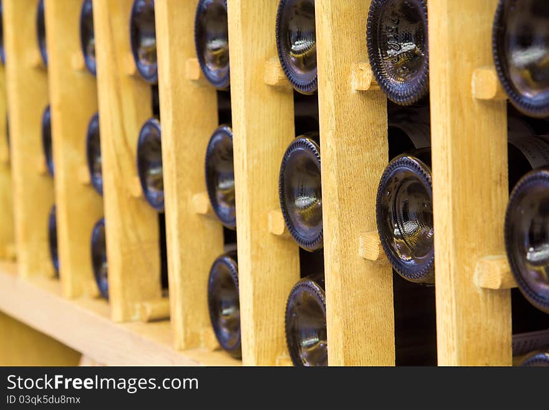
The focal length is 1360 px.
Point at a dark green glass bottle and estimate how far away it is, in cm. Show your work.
Position in the image: (302, 191)
Opposite edges: (301, 136), (306, 249)
Size in pixels = sqrt((306 - 301)^2 + (249 - 136)^2) = 113 px
Actual size: about 7.6 cm
Depth = focal length * actual size / size in pixels = 1360 * 7.6 / 113 = 91.5 cm
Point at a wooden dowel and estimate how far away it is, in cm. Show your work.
Position in the image: (494, 273)
Opposite edges: (475, 268), (514, 278)
Size in pixels = sqrt((514 - 475)^2 + (278 - 268)^2) = 40 px
Actual size: about 2.3 cm
Depth = focal length * actual size / size in pixels = 1360 * 2.3 / 40 = 78.2 cm
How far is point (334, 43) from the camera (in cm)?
84.0
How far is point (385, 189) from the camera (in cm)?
83.1
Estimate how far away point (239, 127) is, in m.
0.94
